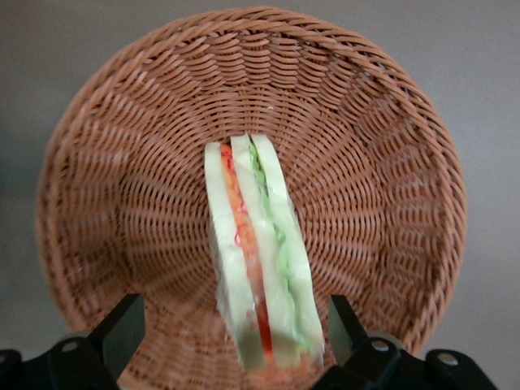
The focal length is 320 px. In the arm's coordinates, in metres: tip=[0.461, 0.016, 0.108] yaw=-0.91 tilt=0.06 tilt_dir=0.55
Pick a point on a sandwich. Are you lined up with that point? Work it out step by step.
Sandwich: pixel (257, 260)
Where the gripper would land: (239, 294)
Offset right in the picture: about 0.010 m
Offset up in the picture: about 0.018 m
Picture right, in the arm's axes = (cos(yaw), sin(yaw)) = (cos(-0.91), sin(-0.91)) = (0.614, -0.790)
Picture up, in the arm's axes = (-sin(yaw), cos(yaw)) = (0.790, 0.614)
Move = offset right * picture right + offset up * picture up = 0.010 * (0.614, -0.790) + 0.018 * (0.790, 0.614) = (0.020, 0.003) m
Goal = tip + move = (0.461, 0.016) + (0.020, 0.003) = (0.481, 0.019) m
Distance to move = sqrt(0.020^2 + 0.003^2) = 0.02022 m
Lined up (within 0.02 m)? 0.02022 >= 0.02, so no
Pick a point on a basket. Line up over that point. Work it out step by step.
Basket: pixel (390, 137)
Where the gripper would land: (239, 294)
Offset right in the picture: about 0.105 m
Offset up in the picture: about 0.088 m
Picture right, in the arm's axes = (cos(yaw), sin(yaw)) = (cos(-0.91), sin(-0.91)) = (0.614, -0.790)
Picture up, in the arm's axes = (-sin(yaw), cos(yaw)) = (0.790, 0.614)
Move = offset right * picture right + offset up * picture up = 0.105 * (0.614, -0.790) + 0.088 * (0.790, 0.614) = (0.134, -0.029) m
Goal = tip + move = (0.461, 0.016) + (0.134, -0.029) = (0.595, -0.013) m
Distance to move = sqrt(0.134^2 + (-0.029)^2) = 0.137 m
Lined up before moving (within 0.02 m)? 0.137 >= 0.02, so no
